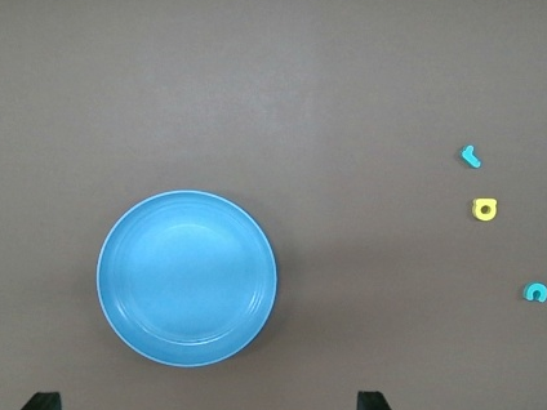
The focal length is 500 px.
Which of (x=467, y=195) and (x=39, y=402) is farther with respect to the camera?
(x=467, y=195)

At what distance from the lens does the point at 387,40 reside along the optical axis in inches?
22.29

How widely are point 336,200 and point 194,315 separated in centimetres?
20.9

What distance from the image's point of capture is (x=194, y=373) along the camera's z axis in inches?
22.73

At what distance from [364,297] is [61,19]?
1.518 ft

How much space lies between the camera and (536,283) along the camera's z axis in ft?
1.965

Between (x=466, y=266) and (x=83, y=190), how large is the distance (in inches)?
17.66

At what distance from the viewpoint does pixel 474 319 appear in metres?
0.597

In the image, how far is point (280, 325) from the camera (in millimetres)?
581

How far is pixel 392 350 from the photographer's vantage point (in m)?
0.592

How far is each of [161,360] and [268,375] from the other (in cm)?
12.7

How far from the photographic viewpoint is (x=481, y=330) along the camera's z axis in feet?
1.963

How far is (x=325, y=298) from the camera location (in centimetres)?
58.2

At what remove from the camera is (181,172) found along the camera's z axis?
56.0cm

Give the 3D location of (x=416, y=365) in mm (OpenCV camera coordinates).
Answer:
(167, 190, 596)

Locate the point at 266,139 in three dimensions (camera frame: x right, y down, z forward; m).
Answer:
(-0.009, -0.073, 0.564)

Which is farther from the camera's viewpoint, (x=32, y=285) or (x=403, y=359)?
(x=403, y=359)

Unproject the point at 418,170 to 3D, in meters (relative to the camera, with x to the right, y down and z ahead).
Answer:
(0.164, -0.039, 0.579)

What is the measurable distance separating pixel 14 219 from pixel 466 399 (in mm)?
568

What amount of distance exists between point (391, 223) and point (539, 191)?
0.175 m

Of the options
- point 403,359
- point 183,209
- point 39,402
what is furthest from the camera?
point 403,359

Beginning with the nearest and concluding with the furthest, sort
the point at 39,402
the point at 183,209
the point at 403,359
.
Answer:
the point at 39,402
the point at 183,209
the point at 403,359
